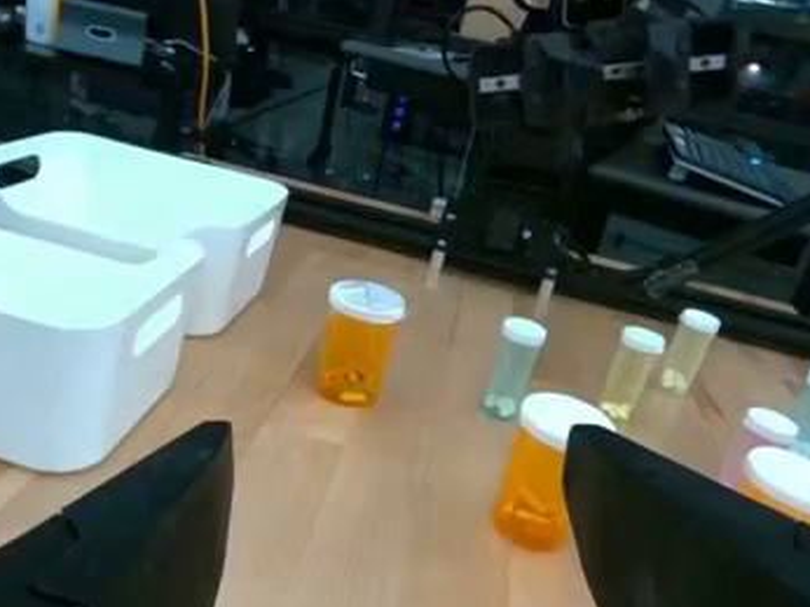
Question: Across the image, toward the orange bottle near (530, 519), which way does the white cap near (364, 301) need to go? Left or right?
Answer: right

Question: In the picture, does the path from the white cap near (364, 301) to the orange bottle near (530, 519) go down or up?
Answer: down

